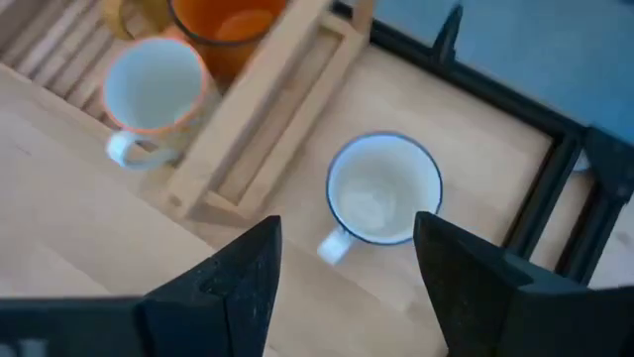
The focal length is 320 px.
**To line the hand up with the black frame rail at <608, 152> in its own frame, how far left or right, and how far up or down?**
Right: 290 mm, then down: 33 mm

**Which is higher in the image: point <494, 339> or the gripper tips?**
The gripper tips

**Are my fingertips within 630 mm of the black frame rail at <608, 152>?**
Yep

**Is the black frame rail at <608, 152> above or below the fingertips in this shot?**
Above

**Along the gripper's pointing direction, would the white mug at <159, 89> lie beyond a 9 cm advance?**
Yep

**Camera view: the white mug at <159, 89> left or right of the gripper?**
Left

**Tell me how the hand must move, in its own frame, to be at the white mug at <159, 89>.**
Left: 145 mm, then up: 32 mm, then forward: 185 mm

